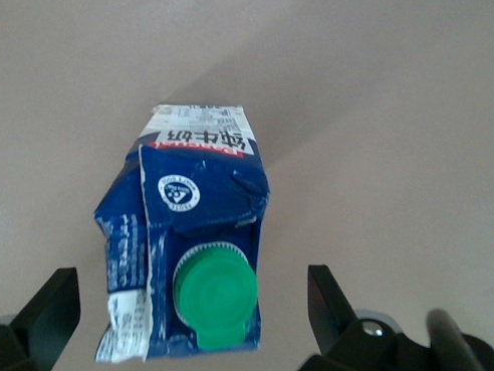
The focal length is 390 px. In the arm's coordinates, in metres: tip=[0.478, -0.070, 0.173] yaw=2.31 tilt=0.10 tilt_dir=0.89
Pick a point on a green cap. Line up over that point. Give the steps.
Green cap: pixel (215, 281)
Where the gripper would land: (193, 272)
Error right in the picture ≈ 0.010 m
Error up in the picture ≈ 0.008 m (measured parallel to the ground, though from here the point appears below the landing spot)
Picture right, in the arm's axes = (cos(yaw), sin(yaw)) = (cos(2.31), sin(2.31)) = (-0.674, 0.739)
Picture up, in the arm's axes = (-sin(yaw), cos(yaw)) = (-0.739, -0.674)
Move = error right * picture right + error up * picture up = 0.010 * (-0.674, 0.739) + 0.008 * (-0.739, -0.674) = (-0.013, 0.002) m
Target = tip + move = (0.478, -0.070) + (-0.013, 0.002) = (0.465, -0.068) m
Distance to move = sqrt((-0.013)^2 + 0.002^2) = 0.013 m
Lined up before moving (within 0.02 m)? 0.013 < 0.02, so yes
